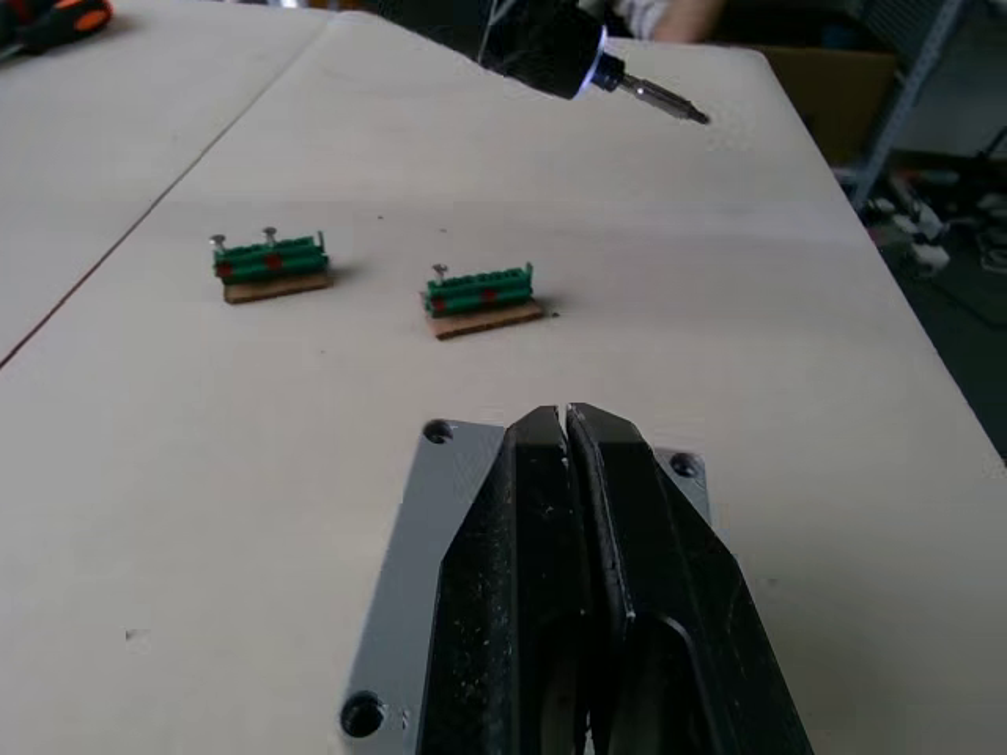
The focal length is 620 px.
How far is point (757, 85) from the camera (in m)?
0.485
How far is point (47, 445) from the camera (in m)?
0.211
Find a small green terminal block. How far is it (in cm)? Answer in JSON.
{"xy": [477, 291], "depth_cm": 25.8}
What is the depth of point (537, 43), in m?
0.203
